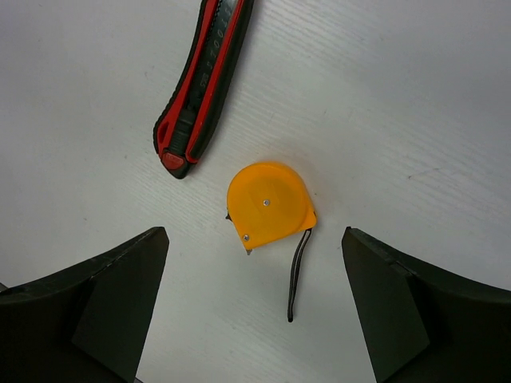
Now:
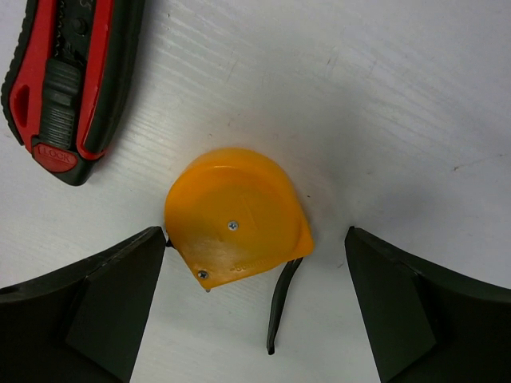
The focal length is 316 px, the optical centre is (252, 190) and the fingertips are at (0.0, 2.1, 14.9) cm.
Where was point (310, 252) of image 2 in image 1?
[313, 226]
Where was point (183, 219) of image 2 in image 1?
[237, 198]
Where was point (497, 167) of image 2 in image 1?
[437, 176]
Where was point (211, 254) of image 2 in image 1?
[252, 222]
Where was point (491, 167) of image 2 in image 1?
[433, 176]
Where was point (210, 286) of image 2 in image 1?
[250, 248]
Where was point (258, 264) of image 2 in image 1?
[279, 232]
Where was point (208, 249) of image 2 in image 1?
[251, 218]
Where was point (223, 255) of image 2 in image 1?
[259, 224]
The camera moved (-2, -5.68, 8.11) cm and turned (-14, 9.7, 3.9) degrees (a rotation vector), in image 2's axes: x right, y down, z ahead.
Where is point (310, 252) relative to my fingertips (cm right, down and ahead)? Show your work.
Match in image 1: (313, 226)
Lens distortion: small
With the camera's turn undone = (313, 226) rotated by (14, -9.7, -3.9) degrees = (258, 146)
Disparity in y = 146 - 252 = -106 px
Pixels from centre = 146 - 190 = -44 px
Depth = (focal length * move down - pixels from centre * move ahead) / disparity = (316 * (-5.68) - (-44) * 8.11) / (-106) = (-1794.88 - (-356.84)) / (-106) = -1438.04 / (-106) = 13.6 cm
Right of the camera = (x - centre x) * depth / focal length = (310 - 252) * 13.6 / 316 = 2.5 cm
Down from the camera = (y - centre y) * depth / focal length = (252 - 190) * 13.6 / 316 = 2.7 cm
Offset = (right, down, depth) - fingertips = (2.5, 2.7, 13.6) - (0.0, 2.1, 14.9) = (2.5, 0.6, -1.3) cm
Would the fingertips close on that exact spot? maybe
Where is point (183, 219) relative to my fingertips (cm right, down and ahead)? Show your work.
Match in image 1: (237, 198)
Lens distortion: small
With the camera's turn undone = (237, 198) rotated by (14, -9.7, -3.9) degrees = (179, 122)
Disparity in y = 122 - 219 = -97 px
Pixels from centre = 122 - 190 = -68 px
Depth = (focal length * move down - pixels from centre * move ahead) / disparity = (316 * (-5.68) - (-68) * 8.11) / (-97) = (-1794.88 - (-551.48)) / (-97) = -1243.4 / (-97) = 12.8 cm
Right of the camera = (x - centre x) * depth / focal length = (183 - 252) * 12.8 / 316 = -2.8 cm
Down from the camera = (y - centre y) * depth / focal length = (219 - 190) * 12.8 / 316 = 1.2 cm
Offset = (right, down, depth) - fingertips = (-2.8, 1.2, 12.8) - (0.0, 2.1, 14.9) = (-2.8, -0.9, -2.1) cm
Would the fingertips close on that exact spot? no
